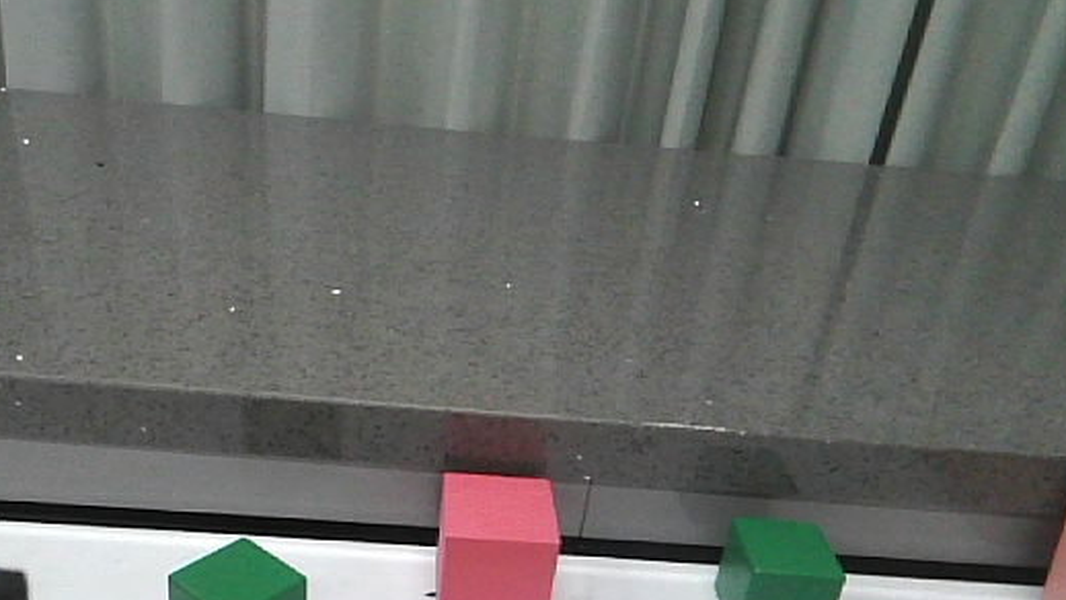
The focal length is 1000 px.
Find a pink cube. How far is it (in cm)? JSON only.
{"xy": [498, 559], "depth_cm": 51.1}
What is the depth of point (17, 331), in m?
0.585
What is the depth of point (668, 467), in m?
0.565
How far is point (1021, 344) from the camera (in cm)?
69.4
